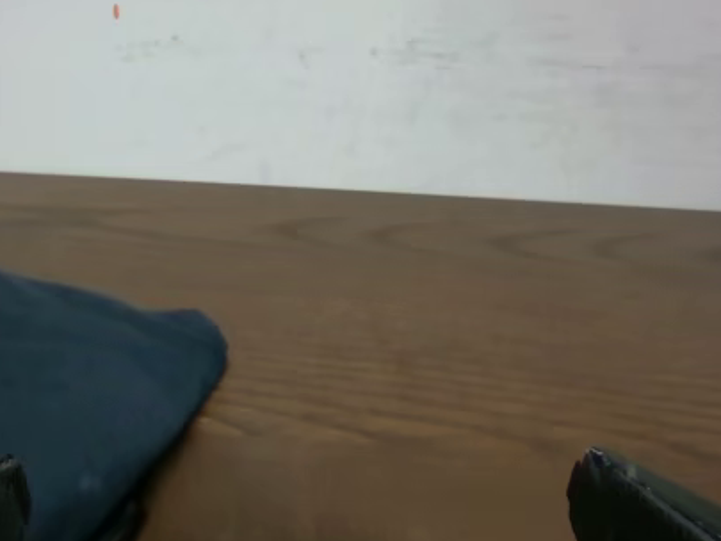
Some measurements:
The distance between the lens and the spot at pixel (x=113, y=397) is 26.0 cm.
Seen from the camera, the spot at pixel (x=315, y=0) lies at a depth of 52.6 cm.
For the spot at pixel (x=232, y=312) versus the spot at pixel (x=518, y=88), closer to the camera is the spot at pixel (x=232, y=312).
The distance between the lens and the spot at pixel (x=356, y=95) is 56.8 cm.
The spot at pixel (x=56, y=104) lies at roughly 55.6 cm from the camera.
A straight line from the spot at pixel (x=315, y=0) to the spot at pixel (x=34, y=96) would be 29.7 cm long.
